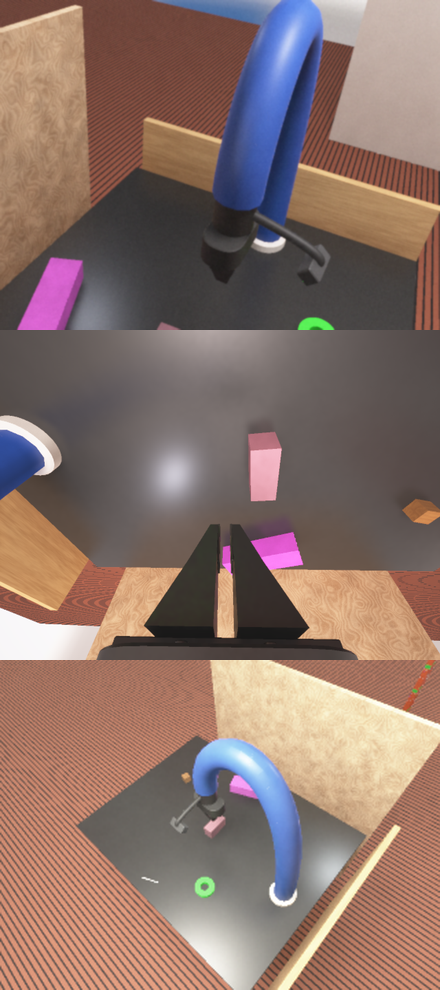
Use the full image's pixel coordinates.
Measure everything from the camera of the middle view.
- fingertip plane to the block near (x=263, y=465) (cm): 11.8
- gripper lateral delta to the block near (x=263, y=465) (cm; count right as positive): 5.0
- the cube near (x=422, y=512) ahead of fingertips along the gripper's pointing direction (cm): 13.2
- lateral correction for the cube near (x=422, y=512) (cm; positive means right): 32.9
